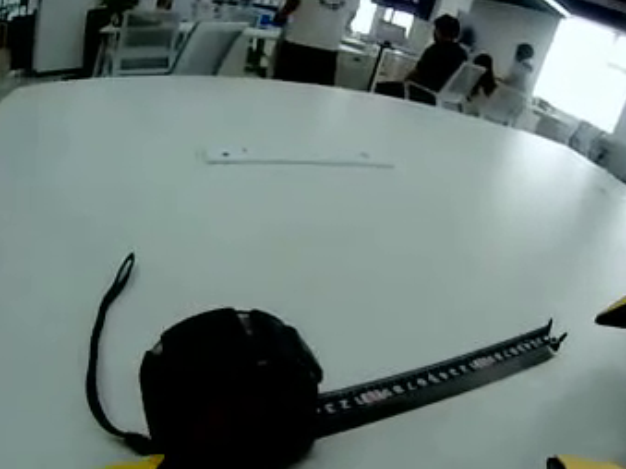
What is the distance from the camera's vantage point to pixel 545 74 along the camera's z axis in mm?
5083

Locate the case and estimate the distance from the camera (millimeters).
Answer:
[229, 392], 147 millimeters

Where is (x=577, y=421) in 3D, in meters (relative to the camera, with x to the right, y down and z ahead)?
(0.208, 0.150, 0.236)

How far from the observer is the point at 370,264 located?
0.374 m

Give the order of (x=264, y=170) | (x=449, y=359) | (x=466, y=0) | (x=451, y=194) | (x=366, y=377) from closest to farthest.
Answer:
1. (x=366, y=377)
2. (x=449, y=359)
3. (x=264, y=170)
4. (x=451, y=194)
5. (x=466, y=0)

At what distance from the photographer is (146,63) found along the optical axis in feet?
8.624

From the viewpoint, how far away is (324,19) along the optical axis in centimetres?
273.8

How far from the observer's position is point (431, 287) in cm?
36.3

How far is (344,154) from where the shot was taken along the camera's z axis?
0.635 meters

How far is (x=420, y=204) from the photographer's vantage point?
1.725ft

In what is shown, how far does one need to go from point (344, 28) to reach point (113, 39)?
1.845 m

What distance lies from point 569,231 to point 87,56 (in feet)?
17.738

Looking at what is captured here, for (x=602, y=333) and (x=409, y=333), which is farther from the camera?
(x=602, y=333)

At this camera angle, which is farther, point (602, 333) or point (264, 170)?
point (264, 170)

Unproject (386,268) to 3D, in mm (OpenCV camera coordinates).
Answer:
(71, 33, 375)

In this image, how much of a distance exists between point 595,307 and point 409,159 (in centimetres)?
41.2

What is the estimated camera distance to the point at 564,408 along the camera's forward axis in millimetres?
248

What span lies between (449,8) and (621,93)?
306.1cm
